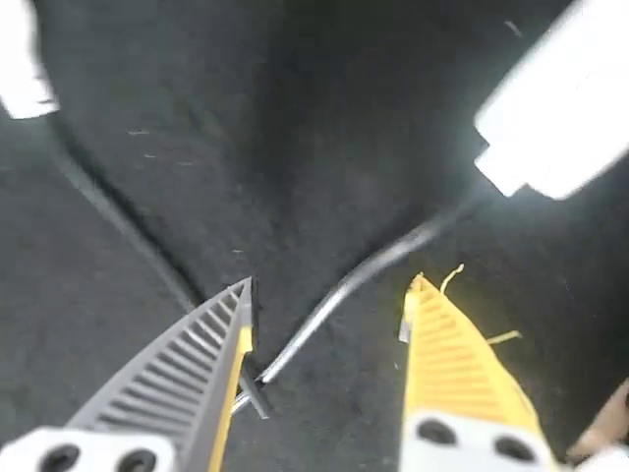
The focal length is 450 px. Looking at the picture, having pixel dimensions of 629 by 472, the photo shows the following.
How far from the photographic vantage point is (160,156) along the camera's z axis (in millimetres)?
146

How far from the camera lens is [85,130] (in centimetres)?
14.5

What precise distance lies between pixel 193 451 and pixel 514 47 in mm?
129

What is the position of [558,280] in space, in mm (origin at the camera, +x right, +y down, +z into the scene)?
(85, 17, 150)

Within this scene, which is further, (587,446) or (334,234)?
(587,446)

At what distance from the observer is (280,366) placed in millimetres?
170

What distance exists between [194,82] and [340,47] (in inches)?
1.79

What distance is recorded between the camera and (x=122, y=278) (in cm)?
16.2

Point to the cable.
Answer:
[344,296]

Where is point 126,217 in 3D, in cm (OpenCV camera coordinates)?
(-6.1, -0.4, 15.4)

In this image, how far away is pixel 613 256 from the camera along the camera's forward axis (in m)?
0.145

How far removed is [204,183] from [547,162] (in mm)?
103

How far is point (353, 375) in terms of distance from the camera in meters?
0.169

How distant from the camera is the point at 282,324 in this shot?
0.538 feet

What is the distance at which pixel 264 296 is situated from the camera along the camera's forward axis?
16.1cm

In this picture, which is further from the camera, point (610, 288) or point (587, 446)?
point (587, 446)

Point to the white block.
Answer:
(560, 109)

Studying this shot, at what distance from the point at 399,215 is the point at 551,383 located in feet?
0.281
